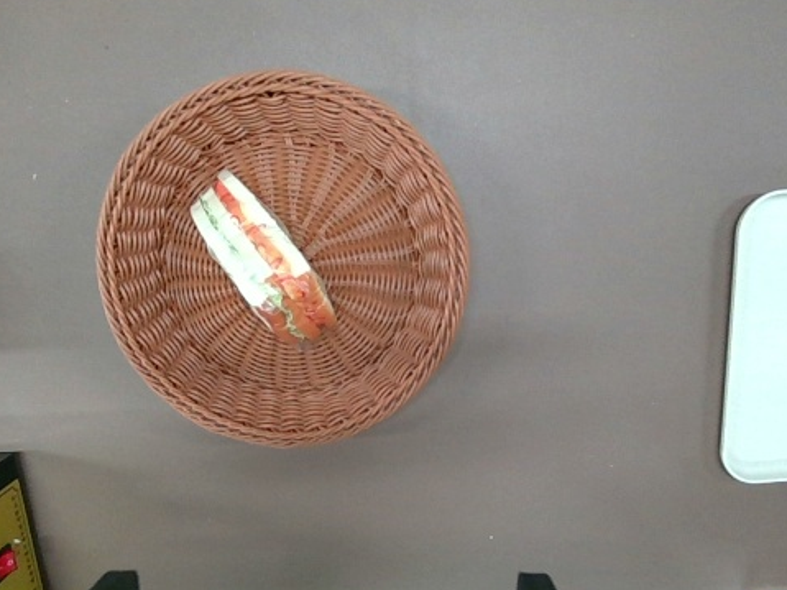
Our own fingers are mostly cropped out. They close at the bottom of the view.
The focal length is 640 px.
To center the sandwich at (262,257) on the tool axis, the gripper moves 7 cm to the left and 9 cm up.
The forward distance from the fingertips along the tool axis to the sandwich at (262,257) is 31 cm.
